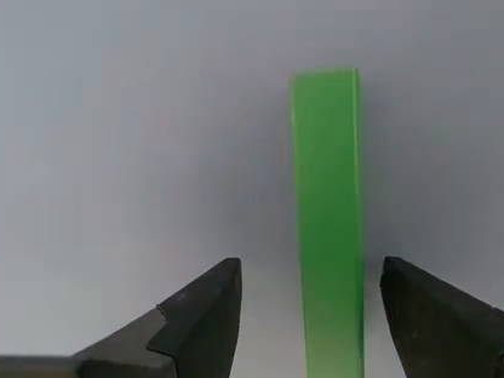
In the eye-in-hand camera, how far vertically is the long green brick from the gripper's approach line (meters)? Answer in JSON. Count up as positive.
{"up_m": 0.022}
